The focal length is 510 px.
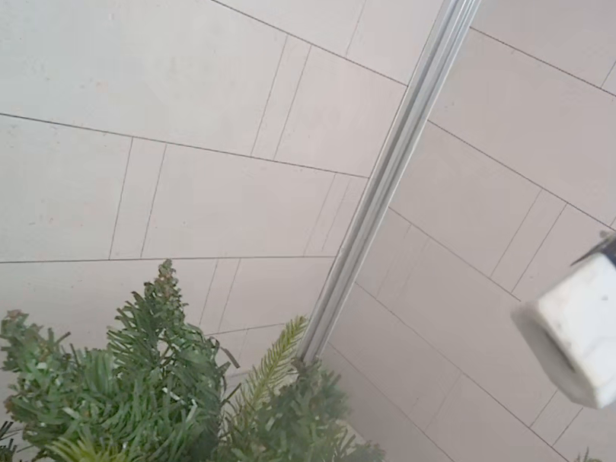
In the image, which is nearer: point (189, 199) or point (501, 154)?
point (189, 199)

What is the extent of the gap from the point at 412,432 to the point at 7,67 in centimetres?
67.1

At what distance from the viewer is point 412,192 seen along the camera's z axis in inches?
31.09

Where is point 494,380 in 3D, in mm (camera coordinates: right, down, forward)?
(269, 201, 693)

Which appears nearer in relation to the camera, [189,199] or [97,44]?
[97,44]

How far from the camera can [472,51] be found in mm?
730

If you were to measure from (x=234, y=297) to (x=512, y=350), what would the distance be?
0.397 m

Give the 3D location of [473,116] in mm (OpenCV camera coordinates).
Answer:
(230, -142, 728)

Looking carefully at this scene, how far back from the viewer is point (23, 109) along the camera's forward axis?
1.509 ft

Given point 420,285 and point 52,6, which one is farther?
point 420,285

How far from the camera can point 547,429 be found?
64.1 centimetres

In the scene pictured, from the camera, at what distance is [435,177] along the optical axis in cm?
76.4

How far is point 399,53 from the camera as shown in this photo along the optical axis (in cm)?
71.0

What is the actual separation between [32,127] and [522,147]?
0.553 meters

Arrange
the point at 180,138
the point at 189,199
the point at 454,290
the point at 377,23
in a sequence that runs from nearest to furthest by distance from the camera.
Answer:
the point at 180,138 < the point at 189,199 < the point at 377,23 < the point at 454,290

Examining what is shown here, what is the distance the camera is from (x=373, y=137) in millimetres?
756

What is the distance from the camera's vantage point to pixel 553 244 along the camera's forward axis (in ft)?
2.130

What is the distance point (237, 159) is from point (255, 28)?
12.9cm

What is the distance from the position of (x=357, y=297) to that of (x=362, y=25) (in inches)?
15.24

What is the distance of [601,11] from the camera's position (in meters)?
0.626

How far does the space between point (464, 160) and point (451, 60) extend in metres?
0.127

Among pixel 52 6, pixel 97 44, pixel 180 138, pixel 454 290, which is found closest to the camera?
pixel 52 6

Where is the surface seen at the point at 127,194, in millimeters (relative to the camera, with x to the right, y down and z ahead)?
(-181, -29, 551)
